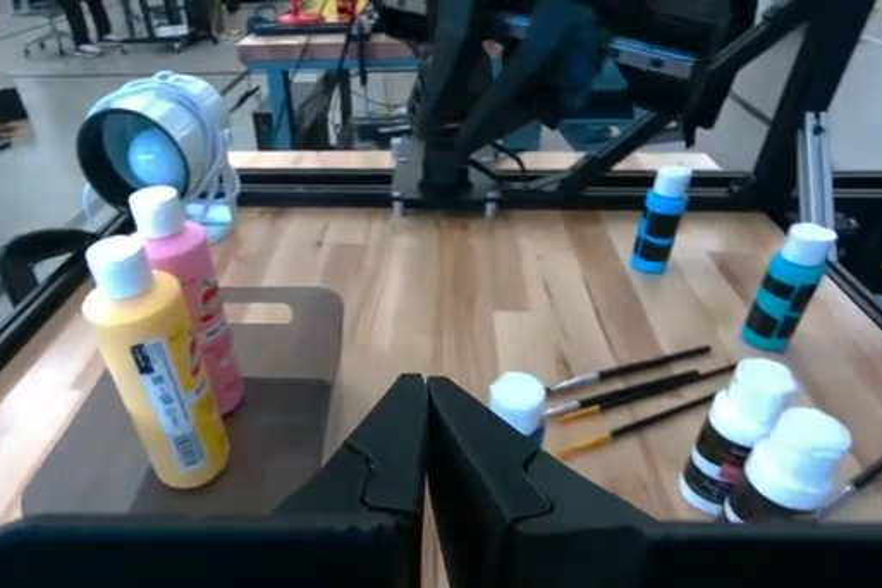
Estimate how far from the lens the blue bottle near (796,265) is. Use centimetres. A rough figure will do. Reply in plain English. In camera coordinates, the blue bottle near (796,265) has a depth of 40 centimetres.
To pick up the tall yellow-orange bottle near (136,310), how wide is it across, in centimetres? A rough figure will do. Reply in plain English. Measured across, the tall yellow-orange bottle near (136,310) comes to 5 centimetres.
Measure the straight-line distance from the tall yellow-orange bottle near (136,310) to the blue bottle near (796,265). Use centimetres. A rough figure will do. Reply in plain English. Measured in 3D, the distance from the tall yellow-orange bottle near (136,310) to the blue bottle near (796,265) is 45 centimetres.
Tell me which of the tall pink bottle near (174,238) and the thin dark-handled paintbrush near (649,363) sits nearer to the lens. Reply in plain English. Of the tall pink bottle near (174,238) and the thin dark-handled paintbrush near (649,363), nearest the camera position is the tall pink bottle.
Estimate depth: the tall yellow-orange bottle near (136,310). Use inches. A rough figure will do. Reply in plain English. From the lens, the tall yellow-orange bottle near (136,310) is about 11 inches away.
